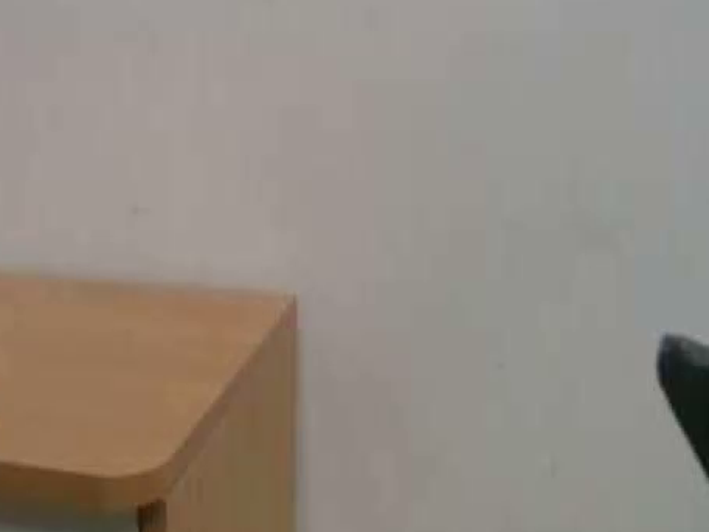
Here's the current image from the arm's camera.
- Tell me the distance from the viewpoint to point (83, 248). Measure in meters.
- About 0.663 m
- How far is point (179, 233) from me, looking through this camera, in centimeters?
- About 65.1 cm
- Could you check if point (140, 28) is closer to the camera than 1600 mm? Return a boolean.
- True
